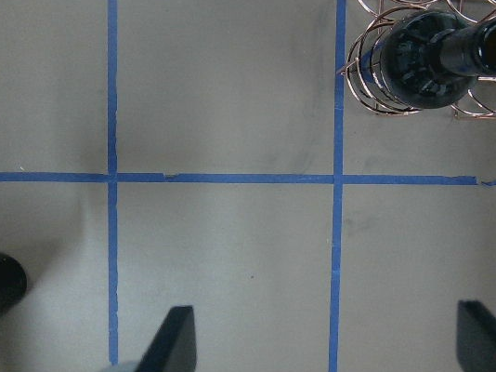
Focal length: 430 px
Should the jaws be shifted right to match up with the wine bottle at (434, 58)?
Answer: Yes.
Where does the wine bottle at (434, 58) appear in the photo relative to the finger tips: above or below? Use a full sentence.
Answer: In the photo, the wine bottle at (434, 58) is above the finger tips.
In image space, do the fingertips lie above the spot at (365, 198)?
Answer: No.
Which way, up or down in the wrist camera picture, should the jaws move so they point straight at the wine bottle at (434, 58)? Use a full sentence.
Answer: Judging by the wrist camera, the tool tip reaches alignment with the wine bottle at (434, 58) by moving up.
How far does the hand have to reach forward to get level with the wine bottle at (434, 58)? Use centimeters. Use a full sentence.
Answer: The fingertips would draw even with the wine bottle at (434, 58) after a forward move of 12.1 cm.
